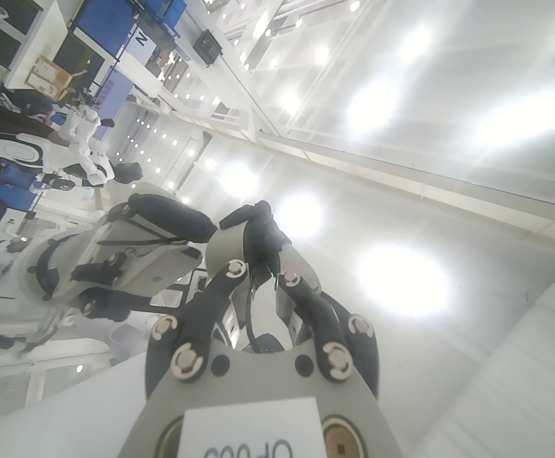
Looking at the spot at 204,225 and the spot at 220,210, the one further back is the spot at 220,210.
The direct distance between the spot at 220,210 and the spot at 204,225 works out to 4.73 m.
